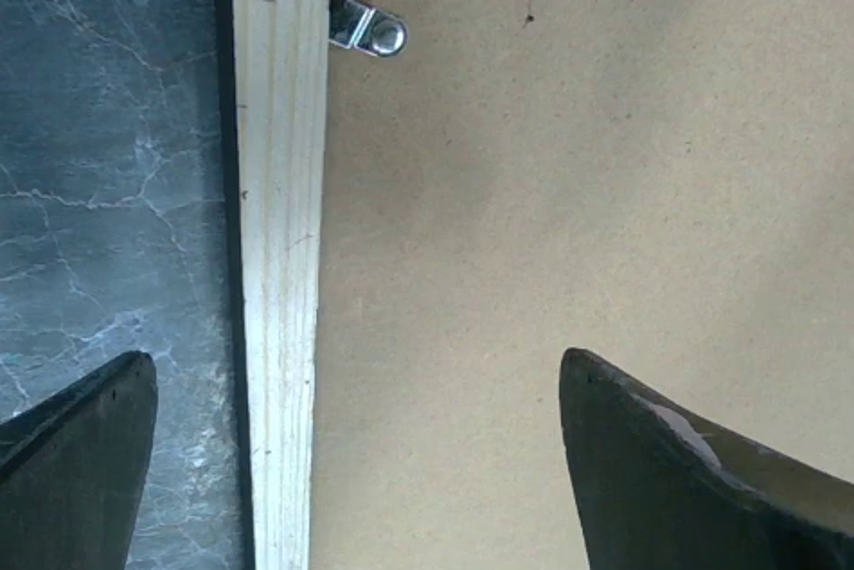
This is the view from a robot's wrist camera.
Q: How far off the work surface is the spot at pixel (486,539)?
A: 0.0 inches.
